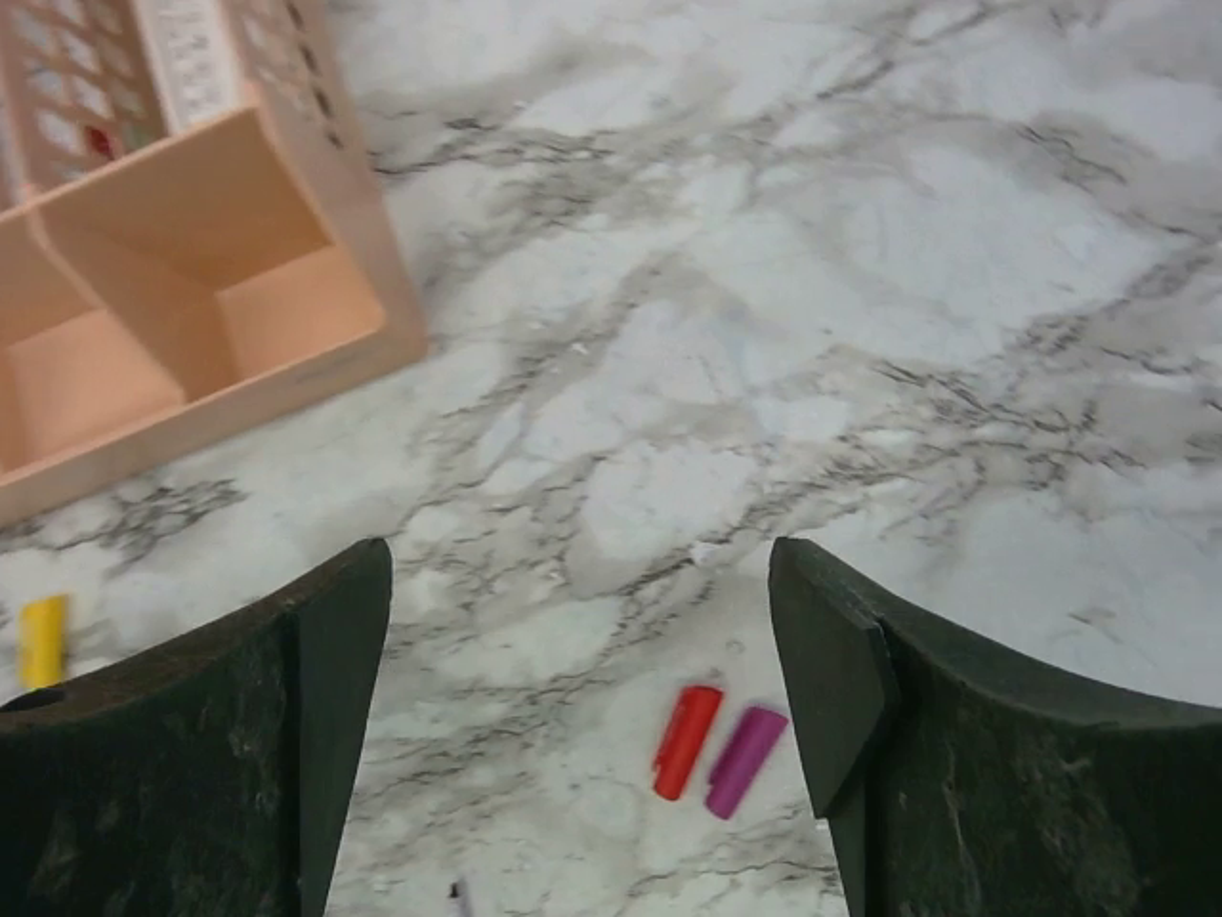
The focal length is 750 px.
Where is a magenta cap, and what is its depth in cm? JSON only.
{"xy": [757, 734], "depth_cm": 26.2}
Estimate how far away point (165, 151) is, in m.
0.231
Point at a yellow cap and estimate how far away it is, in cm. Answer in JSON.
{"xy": [44, 619], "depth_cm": 31.4}
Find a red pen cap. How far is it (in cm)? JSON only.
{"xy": [697, 702], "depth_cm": 26.6}
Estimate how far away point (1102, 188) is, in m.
0.270
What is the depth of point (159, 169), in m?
0.237
